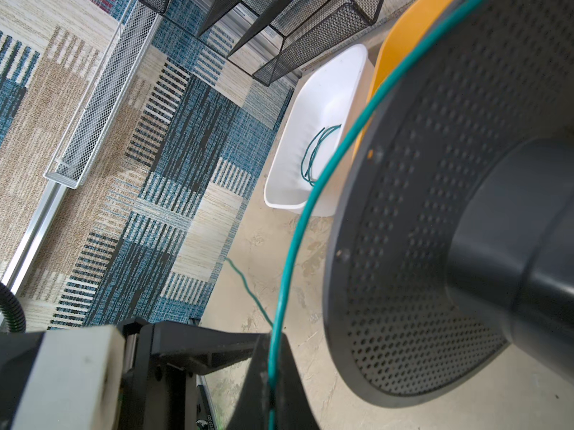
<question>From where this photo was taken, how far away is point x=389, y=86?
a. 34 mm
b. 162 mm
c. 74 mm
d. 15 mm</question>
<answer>c</answer>
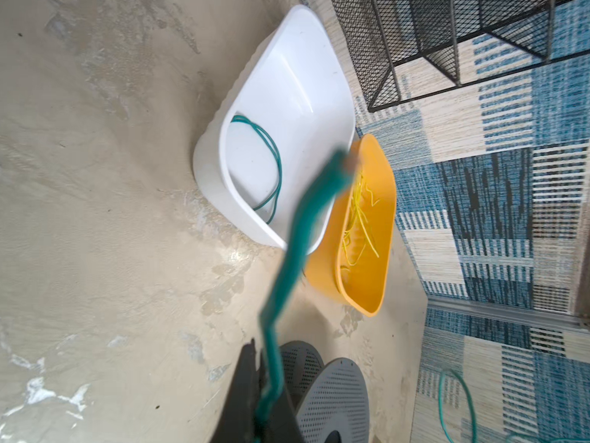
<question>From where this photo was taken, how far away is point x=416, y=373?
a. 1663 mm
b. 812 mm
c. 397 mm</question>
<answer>b</answer>
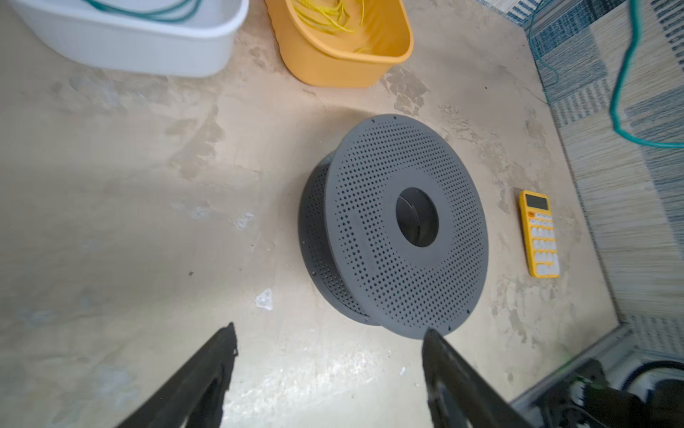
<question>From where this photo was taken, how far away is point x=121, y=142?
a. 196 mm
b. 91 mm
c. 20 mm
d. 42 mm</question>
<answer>a</answer>
